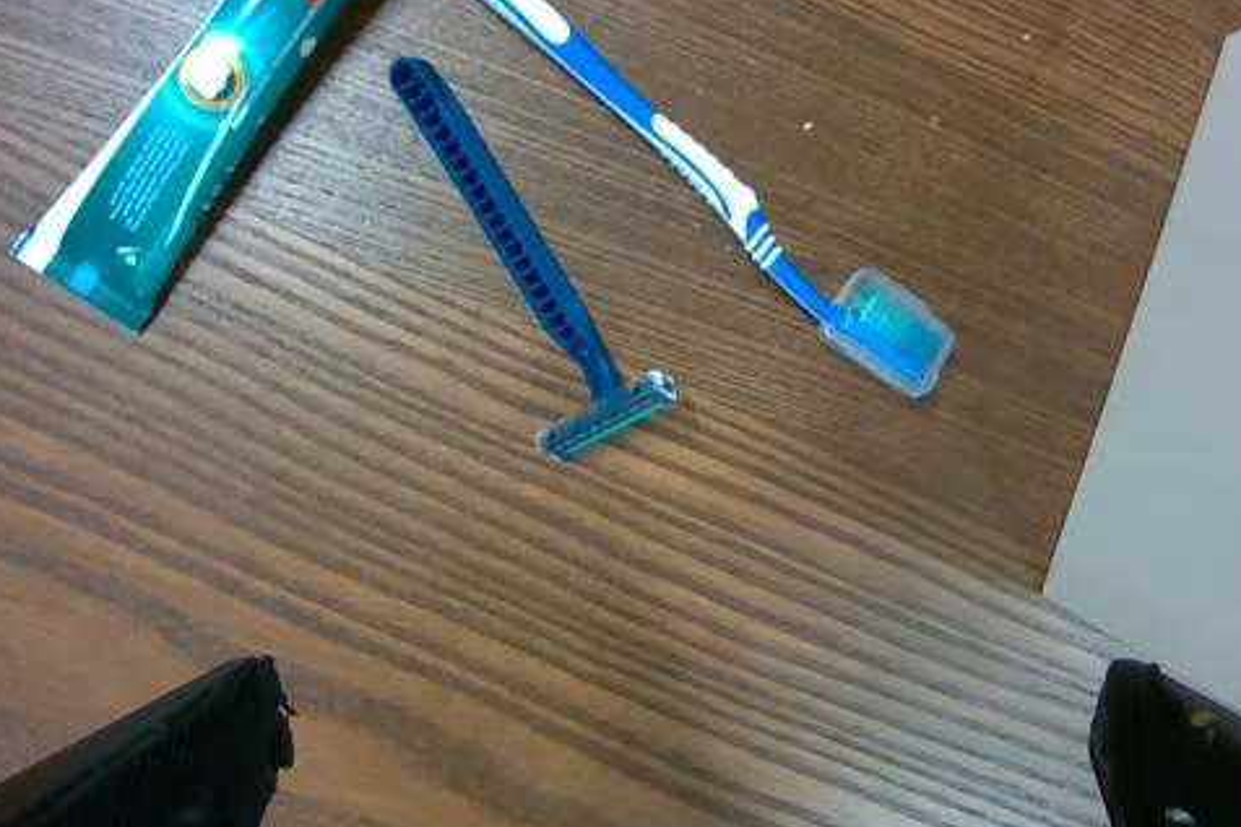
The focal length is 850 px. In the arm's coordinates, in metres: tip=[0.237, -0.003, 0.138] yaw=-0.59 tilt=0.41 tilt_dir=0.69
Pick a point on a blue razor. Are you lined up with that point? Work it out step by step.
Blue razor: pixel (625, 401)
Going straight down, the gripper lands at: (627, 484)
Offset right in the picture: about -0.001 m
Offset up in the picture: about 0.026 m
Picture right, in the arm's axes = (cos(yaw), sin(yaw)) = (cos(-0.59), sin(-0.59)) = (0.831, -0.556)
Picture up, in the arm's axes = (-sin(yaw), cos(yaw)) = (0.556, 0.831)
Move = offset right * picture right + offset up * picture up = -0.001 * (0.831, -0.556) + 0.026 * (0.556, 0.831) = (0.014, 0.022) m
Goal = tip + move = (0.237, -0.003) + (0.014, 0.022) = (0.251, 0.019) m
Distance to move = sqrt(0.014^2 + 0.022^2) = 0.026 m
Lined up (within 0.02 m)? 0.026 >= 0.02, so no
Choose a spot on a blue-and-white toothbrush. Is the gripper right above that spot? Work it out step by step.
Blue-and-white toothbrush: pixel (880, 323)
Going straight down, the gripper lands at: (627, 484)
Offset right in the picture: about 0.069 m
Offset up in the picture: about 0.046 m
Picture right, in the arm's axes = (cos(yaw), sin(yaw)) = (cos(-0.59), sin(-0.59)) = (0.831, -0.556)
Picture up, in the arm's axes = (-sin(yaw), cos(yaw)) = (0.556, 0.831)
Move = offset right * picture right + offset up * picture up = 0.069 * (0.831, -0.556) + 0.046 * (0.556, 0.831) = (0.083, 0.000) m
Goal = tip + move = (0.237, -0.003) + (0.083, 0.000) = (0.320, -0.003) m
Distance to move = sqrt(0.083^2 + 0.000^2) = 0.083 m
Lined up (within 0.02 m)? 0.083 >= 0.02, so no
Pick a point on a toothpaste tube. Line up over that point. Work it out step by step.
Toothpaste tube: pixel (110, 235)
Going straight down, the gripper lands at: (627, 484)
Offset right in the picture: about -0.133 m
Offset up in the picture: about 0.067 m
Picture right, in the arm's axes = (cos(yaw), sin(yaw)) = (cos(-0.59), sin(-0.59)) = (0.831, -0.556)
Picture up, in the arm's axes = (-sin(yaw), cos(yaw)) = (0.556, 0.831)
Move = offset right * picture right + offset up * picture up = -0.133 * (0.831, -0.556) + 0.067 * (0.556, 0.831) = (-0.073, 0.130) m
Goal = tip + move = (0.237, -0.003) + (-0.073, 0.130) = (0.164, 0.127) m
Distance to move = sqrt((-0.073)^2 + 0.130^2) = 0.149 m
Lined up before the move (within 0.02 m)? 0.149 >= 0.02, so no
